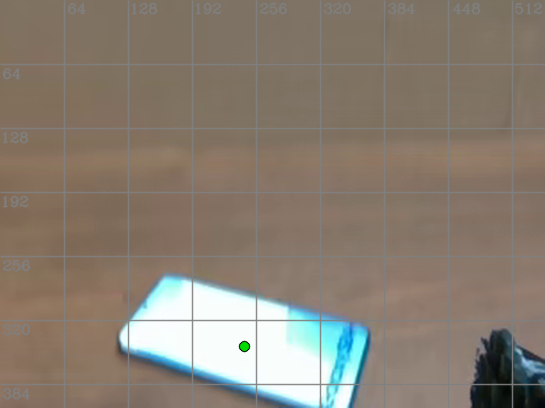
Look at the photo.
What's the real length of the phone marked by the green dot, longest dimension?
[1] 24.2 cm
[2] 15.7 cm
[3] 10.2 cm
[2]
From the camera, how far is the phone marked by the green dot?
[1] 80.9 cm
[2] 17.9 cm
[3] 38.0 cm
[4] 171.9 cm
[3]
